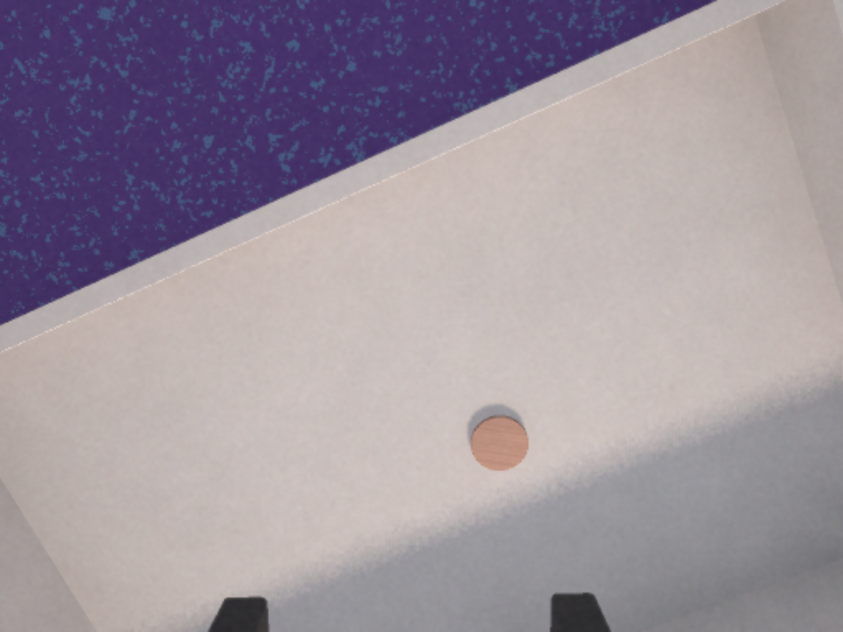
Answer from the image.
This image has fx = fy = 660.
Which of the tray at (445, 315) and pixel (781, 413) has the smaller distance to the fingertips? The tray
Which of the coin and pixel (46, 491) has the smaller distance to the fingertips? The coin
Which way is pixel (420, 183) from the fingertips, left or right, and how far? Right by 0.2 centimetres
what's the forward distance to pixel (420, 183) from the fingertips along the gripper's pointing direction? 7.7 centimetres
